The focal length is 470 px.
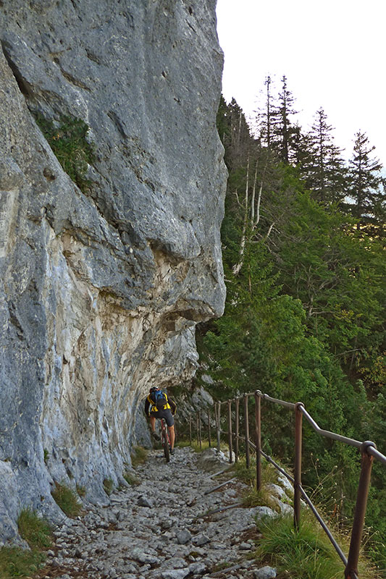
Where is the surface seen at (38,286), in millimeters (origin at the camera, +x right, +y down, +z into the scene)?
(-1845, -39, 5668)

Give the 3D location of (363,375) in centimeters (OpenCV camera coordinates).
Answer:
(1108, 556, 3073)

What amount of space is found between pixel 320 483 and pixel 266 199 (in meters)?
27.3

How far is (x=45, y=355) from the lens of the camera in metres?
5.84

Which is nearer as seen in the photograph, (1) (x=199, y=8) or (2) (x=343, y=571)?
(2) (x=343, y=571)

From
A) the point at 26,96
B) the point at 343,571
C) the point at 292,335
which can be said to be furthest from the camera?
the point at 292,335

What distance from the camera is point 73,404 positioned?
710cm

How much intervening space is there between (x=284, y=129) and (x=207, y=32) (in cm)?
3320

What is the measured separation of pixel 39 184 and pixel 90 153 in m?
2.14

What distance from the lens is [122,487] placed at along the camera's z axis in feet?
26.6

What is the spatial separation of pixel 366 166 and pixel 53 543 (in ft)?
139

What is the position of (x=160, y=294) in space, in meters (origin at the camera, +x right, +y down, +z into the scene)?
(-0.72, 0.10, 10.52)

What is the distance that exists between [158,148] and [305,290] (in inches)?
844

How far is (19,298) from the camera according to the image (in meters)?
5.37

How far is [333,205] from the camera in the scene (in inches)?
1313

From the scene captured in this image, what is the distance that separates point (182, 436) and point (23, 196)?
18.5 meters

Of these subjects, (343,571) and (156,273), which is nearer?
(343,571)

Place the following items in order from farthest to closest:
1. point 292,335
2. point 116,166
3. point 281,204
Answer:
point 281,204 → point 292,335 → point 116,166

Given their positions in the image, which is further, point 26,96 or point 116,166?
point 116,166

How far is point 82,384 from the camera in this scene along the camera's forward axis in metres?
7.58

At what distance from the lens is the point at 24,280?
5457mm

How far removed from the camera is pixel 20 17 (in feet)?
22.4

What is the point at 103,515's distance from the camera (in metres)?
5.98
